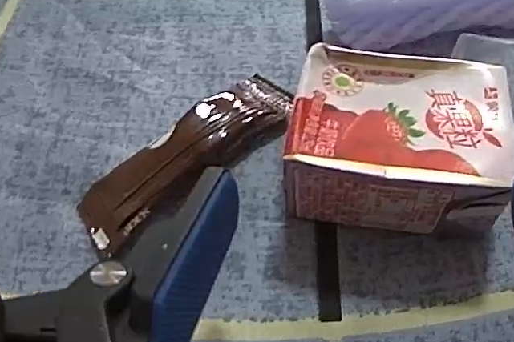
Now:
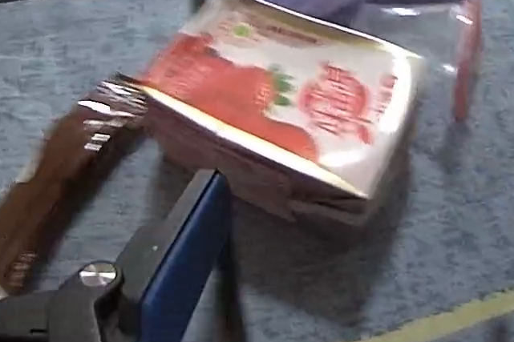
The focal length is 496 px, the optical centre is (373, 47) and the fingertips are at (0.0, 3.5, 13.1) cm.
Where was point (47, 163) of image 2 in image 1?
[179, 136]
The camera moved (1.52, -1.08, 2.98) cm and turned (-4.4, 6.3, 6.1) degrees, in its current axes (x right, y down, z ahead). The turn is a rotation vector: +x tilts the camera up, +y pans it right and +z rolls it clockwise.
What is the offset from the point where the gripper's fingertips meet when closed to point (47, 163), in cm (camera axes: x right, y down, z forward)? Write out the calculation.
In image 1: (179, 136)
Lens distortion: too large to triangulate
Depth by eye ~ 12.4 cm
Right of the camera ~ -9.9 cm
Down from the camera ~ 3.5 cm
From the fingertips = (right, down, depth) - fingertips = (-9.9, 3.5, 12.4) - (0.0, 3.5, 13.1) = (-9.9, 0.0, -0.7) cm
If I closed now, would that point be between the fingertips? no
